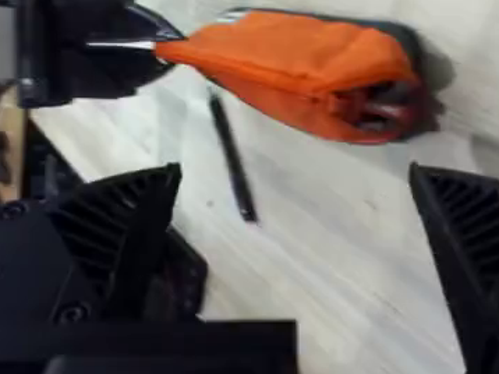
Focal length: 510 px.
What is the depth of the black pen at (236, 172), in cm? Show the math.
True size ≈ 13.5 cm
Opposite edges: (213, 92), (250, 221)
Apparent size = √((250 − 213)² + (221 − 92)²) = 134 px
Distance = focal length × true size / apparent size = 510 × 13.5 / 134 = 51.4 cm
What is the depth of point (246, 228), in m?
0.497
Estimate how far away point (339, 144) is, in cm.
39.8
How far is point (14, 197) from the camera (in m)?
1.610
